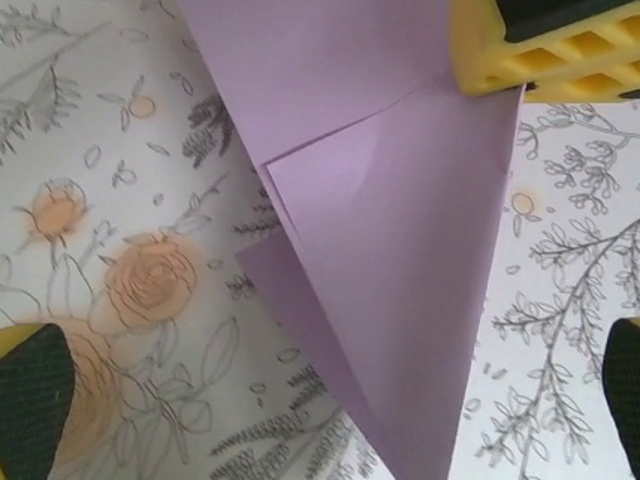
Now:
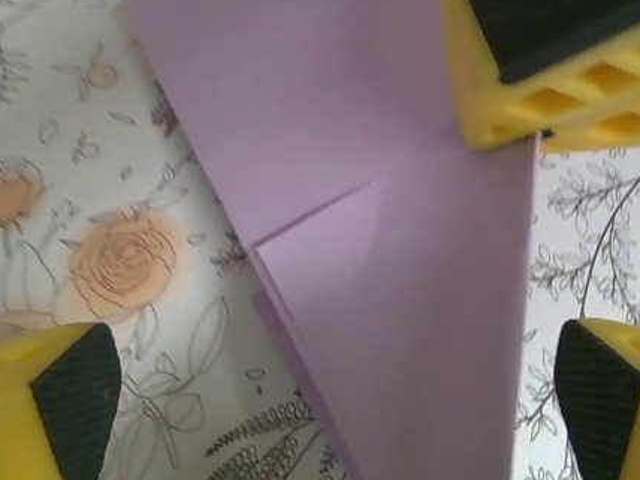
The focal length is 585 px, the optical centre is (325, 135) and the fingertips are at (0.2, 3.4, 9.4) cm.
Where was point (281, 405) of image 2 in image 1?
[277, 417]
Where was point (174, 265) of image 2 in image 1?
[194, 286]
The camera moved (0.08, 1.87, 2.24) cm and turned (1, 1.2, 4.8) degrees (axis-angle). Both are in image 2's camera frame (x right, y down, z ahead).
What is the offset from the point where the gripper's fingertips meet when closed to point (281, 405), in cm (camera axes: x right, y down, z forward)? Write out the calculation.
Match in image 1: (277, 417)
Lens distortion: small
With the camera's turn undone = (277, 417) rotated by (-1, -1.2, -4.8) degrees = (289, 434)
Disparity in y = 434 - 405 = 29 px
Pixels from centre = 434 - 135 = 299 px
Depth = (focal length * move down - pixels from centre * move ahead) / disparity = (585 * 1.87 - 299 * 2.24) / 29 = (1093.95 - 669.76) / 29 = 424.19 / 29 = 14.6 cm
Right of the camera = (x - centre x) * depth / focal length = (281 - 325) * 14.6 / 585 = -1.1 cm
Down from the camera = (y - centre y) * depth / focal length = (405 - 135) * 14.6 / 585 = 6.7 cm
From the fingertips = (right, down, depth) - fingertips = (-1.1, 6.7, 14.6) - (0.2, 3.4, 9.4) = (-1.3, 3.3, 5.2) cm
Between the fingers? no
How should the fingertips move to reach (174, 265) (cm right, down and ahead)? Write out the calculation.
Match in image 1: (194, 286)
Lens distortion: small
With the camera's turn undone = (194, 286) rotated by (-1, -1.2, -4.8) degrees = (194, 309)
Disparity in y = 309 - 265 = 44 px
Pixels from centre = 309 - 135 = 174 px
Depth = (focal length * move down - pixels from centre * move ahead) / disparity = (585 * 1.87 - 174 * 2.24) / 44 = (1093.95 - 389.76) / 44 = 704.19 / 44 = 16.0 cm
Right of the camera = (x - centre x) * depth / focal length = (174 - 325) * 16.0 / 585 = -4.1 cm
Down from the camera = (y - centre y) * depth / focal length = (265 - 135) * 16.0 / 585 = 3.6 cm
From the fingertips = (right, down, depth) - fingertips = (-4.1, 3.6, 16.0) - (0.2, 3.4, 9.4) = (-4.3, 0.2, 6.6) cm
Between the fingers? no
